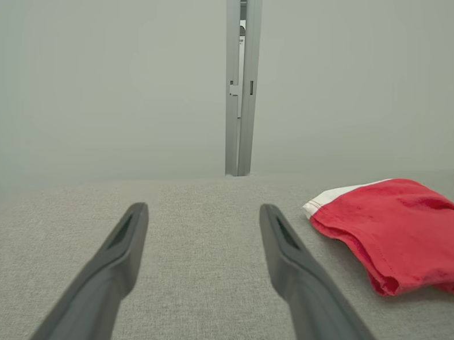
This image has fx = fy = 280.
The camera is 21.9 cm above the table.
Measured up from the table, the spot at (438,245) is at 3.5 cm.
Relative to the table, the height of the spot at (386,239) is 4.1 cm.
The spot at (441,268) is 3.4 cm above the table.
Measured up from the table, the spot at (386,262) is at 3.3 cm.
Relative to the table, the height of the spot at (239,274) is 0.0 cm.
